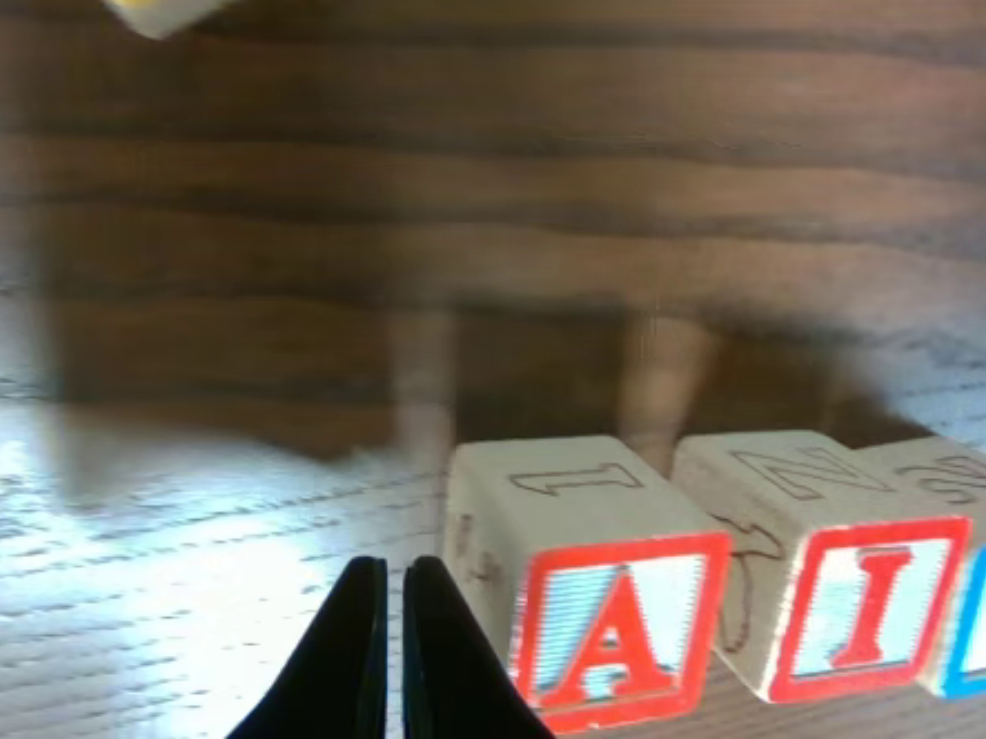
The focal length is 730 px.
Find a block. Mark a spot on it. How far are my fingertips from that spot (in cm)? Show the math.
Where the fingertips would meet: pixel (383, 595), depth ≈ 9.5 cm
Block: pixel (846, 548), depth ≈ 9.9 cm
Forward = object depth - fingertip depth = 9.9 - 9.5 = 0.4 cm
Right of the fingertips ≈ 6.4 cm
Down from the fingertips ≈ -0.5 cm
Total distance = sqrt(forward^2 + right^2 + down^2) = sqrt(0.4^2 + 6.4^2 + (-0.5)^2) = 6.4 cm
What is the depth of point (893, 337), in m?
0.13
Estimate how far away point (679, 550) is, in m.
0.09
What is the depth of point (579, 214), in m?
0.11
